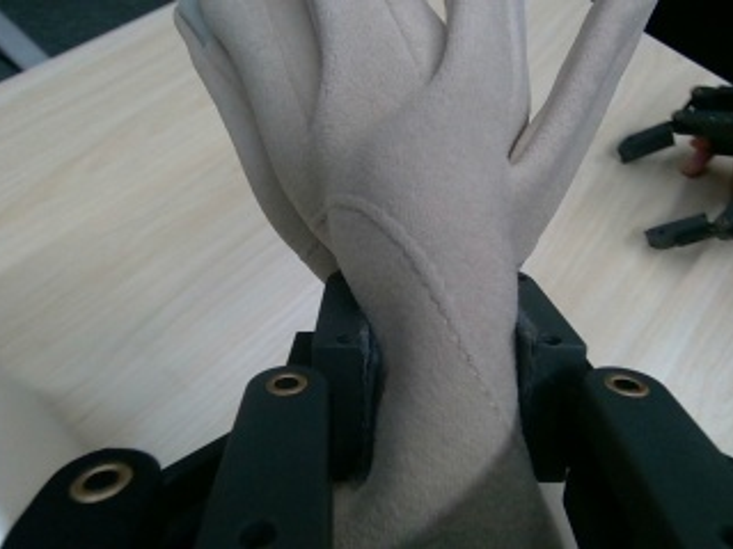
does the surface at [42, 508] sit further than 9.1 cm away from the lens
No
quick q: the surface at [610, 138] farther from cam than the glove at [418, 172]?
Yes
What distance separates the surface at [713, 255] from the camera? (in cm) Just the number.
36.6
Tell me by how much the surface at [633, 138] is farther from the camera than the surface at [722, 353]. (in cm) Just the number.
5.6
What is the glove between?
The two black gripper jaws
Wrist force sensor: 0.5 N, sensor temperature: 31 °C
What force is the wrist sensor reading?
The wrist force sensor reads 0.5 N.
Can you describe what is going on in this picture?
A black robot gripper is holding a light grey glove above a pale wood-grain table, with part of another black gripper visible at the right.
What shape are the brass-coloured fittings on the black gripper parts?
Round rings
